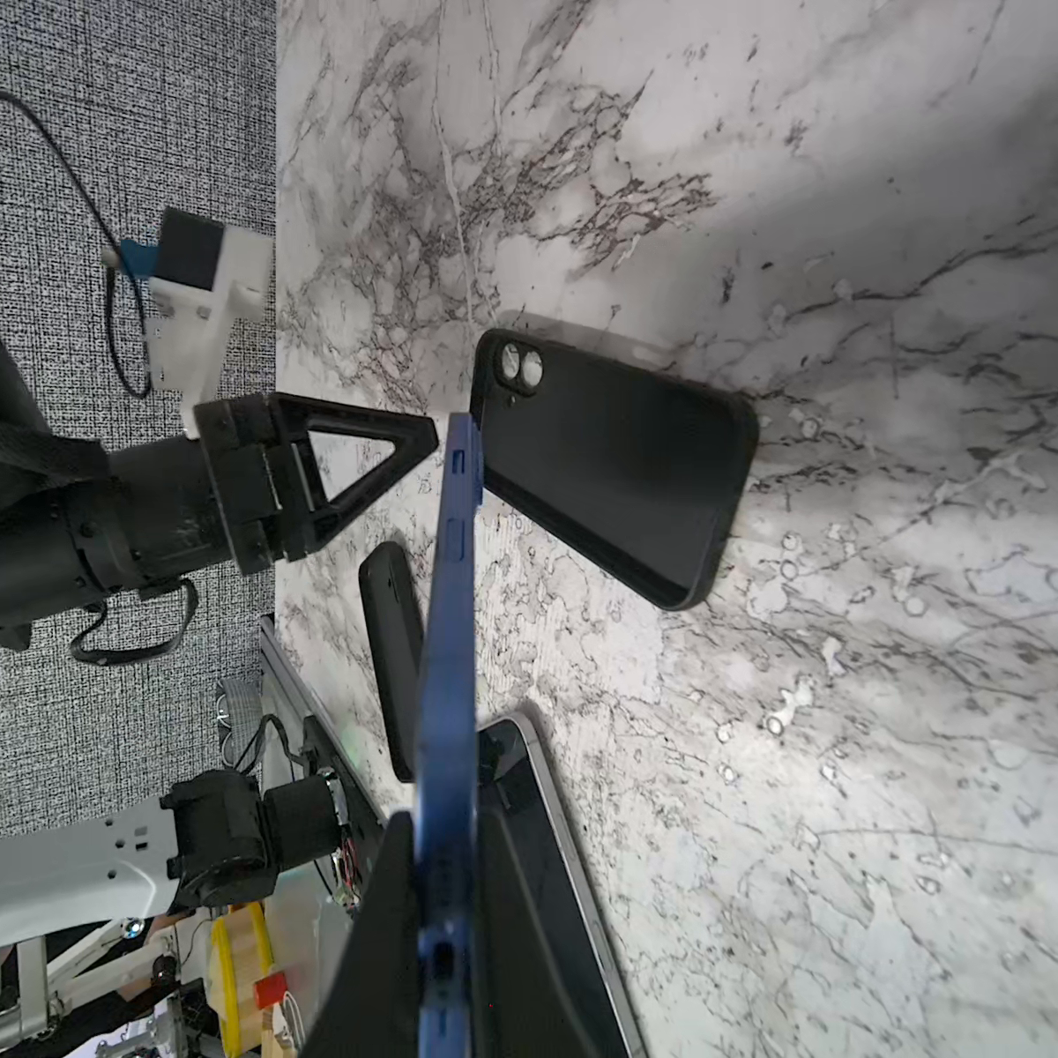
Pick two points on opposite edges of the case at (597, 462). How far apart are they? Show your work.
True size ≈ 7.5 cm
Opposite edges: (572, 548), (626, 364)
Apparent size = sqrt((626 - 572)^2 + (548 - 364)^2) = 192 px
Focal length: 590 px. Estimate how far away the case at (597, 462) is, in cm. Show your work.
Depth = focal length * true size / apparent size = 590 * 7.5 / 192 = 23.0 cm
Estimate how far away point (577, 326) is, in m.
0.25
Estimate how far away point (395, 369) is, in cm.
40.5
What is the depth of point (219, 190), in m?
0.67
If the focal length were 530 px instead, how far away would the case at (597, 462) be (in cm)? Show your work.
Depth = focal length * true size / apparent size = 530 * 7.5 / 192 = 20.7 cm
